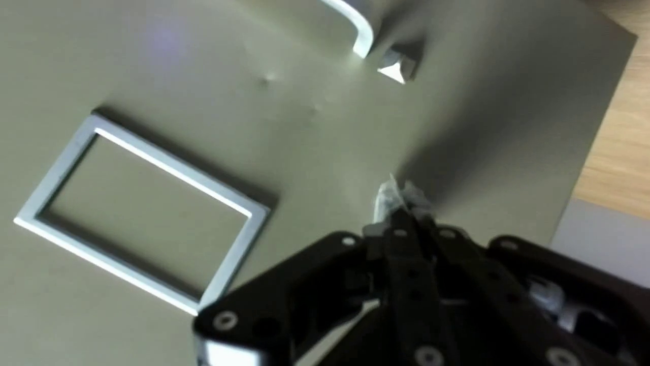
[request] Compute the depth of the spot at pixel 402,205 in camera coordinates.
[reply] ~15.5 cm.
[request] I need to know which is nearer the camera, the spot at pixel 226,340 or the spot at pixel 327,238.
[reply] The spot at pixel 226,340.
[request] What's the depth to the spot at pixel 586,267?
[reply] ~11.0 cm.
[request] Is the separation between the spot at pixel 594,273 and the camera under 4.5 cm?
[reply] No.
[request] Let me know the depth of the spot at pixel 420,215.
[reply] ~14.6 cm.
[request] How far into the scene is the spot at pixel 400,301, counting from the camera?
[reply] ~8.5 cm.
